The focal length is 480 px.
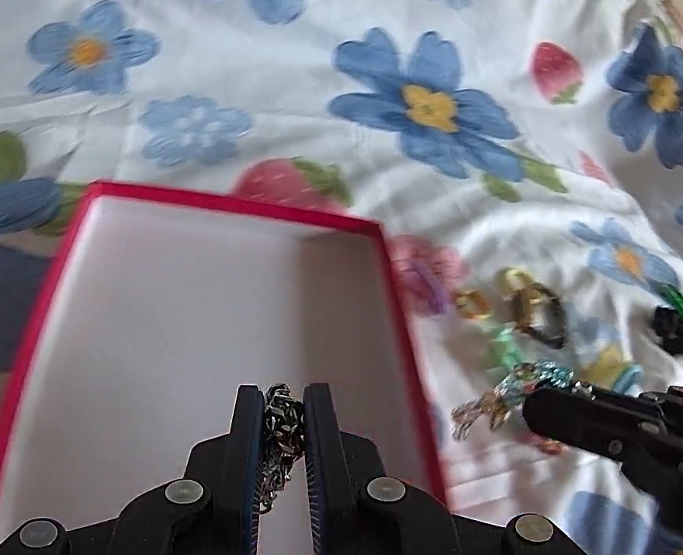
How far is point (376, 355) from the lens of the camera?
321 mm

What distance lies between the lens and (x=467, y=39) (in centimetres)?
67.9

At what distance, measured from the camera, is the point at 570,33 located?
72.2 cm

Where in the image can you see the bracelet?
(500,398)

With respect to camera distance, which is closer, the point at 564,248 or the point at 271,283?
the point at 271,283

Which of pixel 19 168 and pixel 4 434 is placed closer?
pixel 4 434

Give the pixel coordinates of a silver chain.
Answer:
[283,431]

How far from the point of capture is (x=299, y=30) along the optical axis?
572 millimetres

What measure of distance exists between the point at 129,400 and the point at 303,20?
1.714 ft

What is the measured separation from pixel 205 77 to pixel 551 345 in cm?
47.8

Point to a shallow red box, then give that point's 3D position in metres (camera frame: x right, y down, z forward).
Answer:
(172, 366), at (-0.099, 0.054, 0.271)

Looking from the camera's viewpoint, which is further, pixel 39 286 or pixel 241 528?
pixel 39 286

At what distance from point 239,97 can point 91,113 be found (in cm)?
17.6

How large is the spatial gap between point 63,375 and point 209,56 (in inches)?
17.44

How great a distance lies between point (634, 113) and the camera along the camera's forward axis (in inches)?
30.85

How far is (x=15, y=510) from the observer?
7.05 inches

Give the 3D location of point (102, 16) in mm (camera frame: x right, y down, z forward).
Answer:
(-277, -315, 462)

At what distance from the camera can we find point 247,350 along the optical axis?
296 mm

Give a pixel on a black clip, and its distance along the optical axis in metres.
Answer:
[681,330], 0.444 metres

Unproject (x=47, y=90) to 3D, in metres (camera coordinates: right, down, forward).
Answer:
(-0.323, -0.212, 0.436)

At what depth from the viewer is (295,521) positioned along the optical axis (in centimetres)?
22.7
